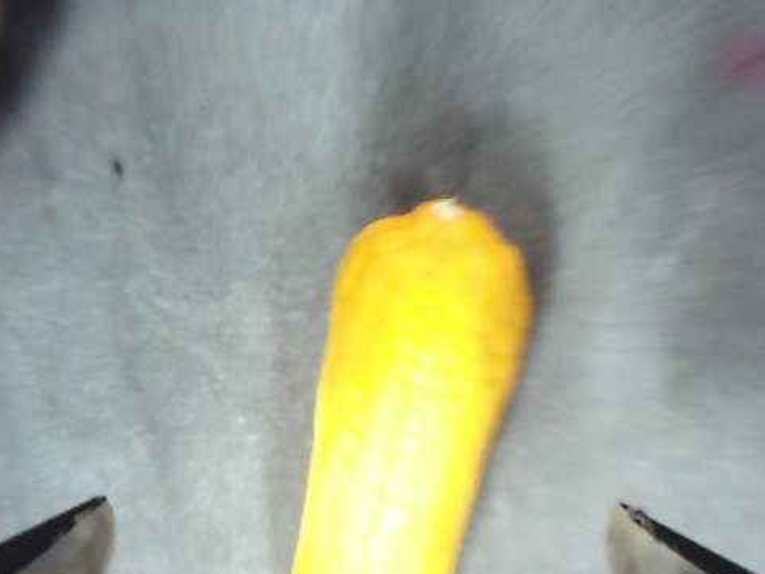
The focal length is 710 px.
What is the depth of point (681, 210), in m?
0.164
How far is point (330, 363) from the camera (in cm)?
17.2
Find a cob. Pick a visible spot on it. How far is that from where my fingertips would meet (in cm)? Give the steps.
Where the fingertips would meet: at (374, 517), depth ≈ 13.4 cm
Cob: at (403, 460), depth ≈ 15.9 cm
Forward = object depth - fingertip depth = 15.9 - 13.4 = 2.5 cm
Right of the fingertips ≈ 0.6 cm
Down from the fingertips ≈ -0.8 cm
Straight-line distance = sqrt(forward^2 + right^2 + down^2) = sqrt(2.5^2 + 0.6^2 + (-0.8)^2) = 2.7 cm
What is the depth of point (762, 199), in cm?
15.8
